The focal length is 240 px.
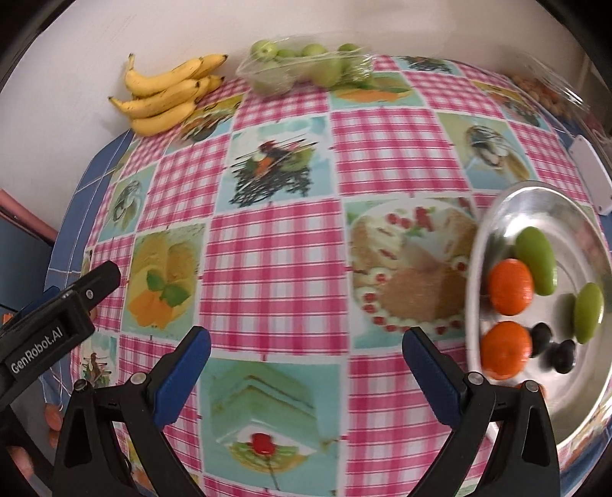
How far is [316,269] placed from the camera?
0.581 ft

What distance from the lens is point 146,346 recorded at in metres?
0.19

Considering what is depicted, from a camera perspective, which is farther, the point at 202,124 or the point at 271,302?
the point at 202,124

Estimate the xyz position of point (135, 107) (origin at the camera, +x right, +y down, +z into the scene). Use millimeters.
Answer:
(-306, -280, 269)

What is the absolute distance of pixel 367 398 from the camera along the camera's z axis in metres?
0.14

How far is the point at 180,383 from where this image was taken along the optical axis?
0.07m

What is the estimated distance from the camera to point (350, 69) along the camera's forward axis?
8.55 inches

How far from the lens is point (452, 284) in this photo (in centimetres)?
15.0

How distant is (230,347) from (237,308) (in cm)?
3.2

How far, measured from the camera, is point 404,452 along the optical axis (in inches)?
4.53

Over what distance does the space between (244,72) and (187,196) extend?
0.603 ft

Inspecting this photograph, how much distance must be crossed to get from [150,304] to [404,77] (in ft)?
1.46

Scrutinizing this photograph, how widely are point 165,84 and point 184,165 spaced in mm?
191

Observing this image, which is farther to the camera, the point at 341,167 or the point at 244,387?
the point at 341,167

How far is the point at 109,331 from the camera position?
0.20m

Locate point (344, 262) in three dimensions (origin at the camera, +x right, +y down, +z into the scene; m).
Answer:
(0.029, 0.000, 0.174)

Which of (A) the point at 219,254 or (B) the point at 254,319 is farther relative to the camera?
(A) the point at 219,254
